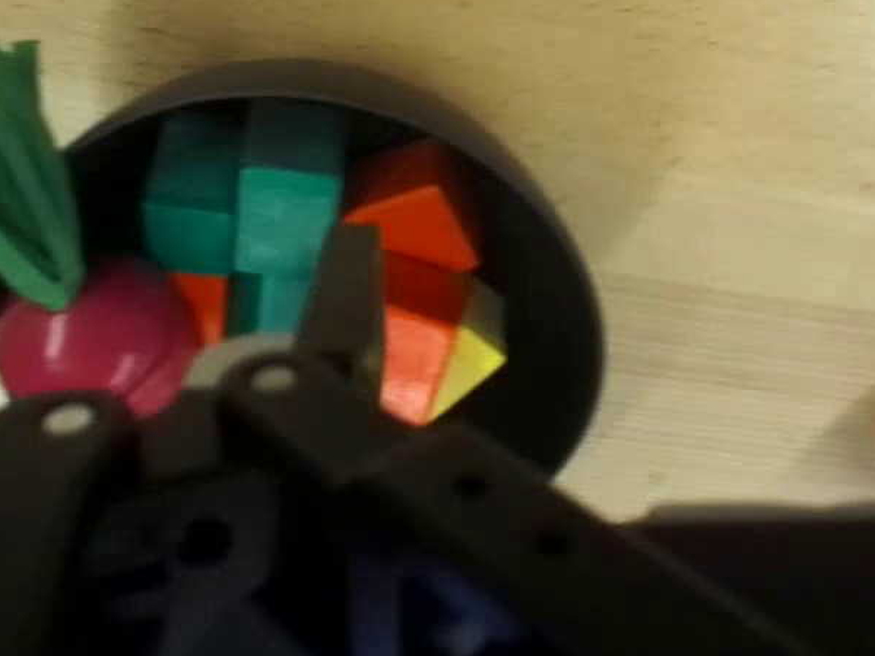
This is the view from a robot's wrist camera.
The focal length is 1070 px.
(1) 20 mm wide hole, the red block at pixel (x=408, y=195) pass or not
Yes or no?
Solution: No.
